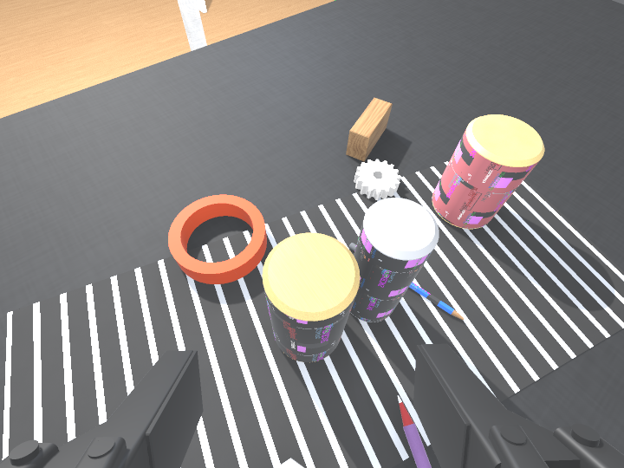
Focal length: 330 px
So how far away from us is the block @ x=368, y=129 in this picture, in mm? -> It's roughly 425 mm from the lens.
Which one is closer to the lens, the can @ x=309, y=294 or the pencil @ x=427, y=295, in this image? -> Closer: the can
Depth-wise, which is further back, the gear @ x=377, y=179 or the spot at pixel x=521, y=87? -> It's the spot at pixel x=521, y=87.
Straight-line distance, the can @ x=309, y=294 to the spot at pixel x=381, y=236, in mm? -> About 62 mm, straight-line.
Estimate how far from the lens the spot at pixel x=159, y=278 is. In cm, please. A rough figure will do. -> I'd say 35 cm.
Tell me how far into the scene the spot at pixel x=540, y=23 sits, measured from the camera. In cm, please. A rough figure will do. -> Its depth is about 69 cm.
